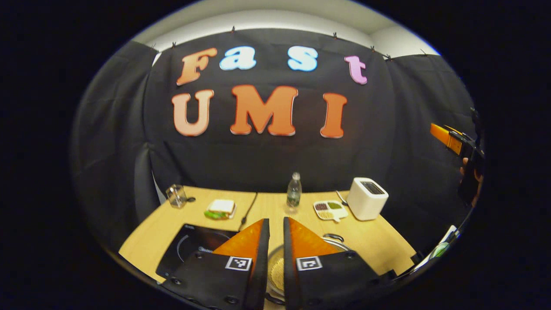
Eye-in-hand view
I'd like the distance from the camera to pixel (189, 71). Around 57.2 centimeters.
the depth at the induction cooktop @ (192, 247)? Estimated at 26.2 centimeters.
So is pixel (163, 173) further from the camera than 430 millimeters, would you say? Yes
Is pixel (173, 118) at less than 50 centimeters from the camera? No
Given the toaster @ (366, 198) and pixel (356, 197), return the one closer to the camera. The toaster @ (366, 198), I think.
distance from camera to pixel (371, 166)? It's about 72.9 centimeters away.
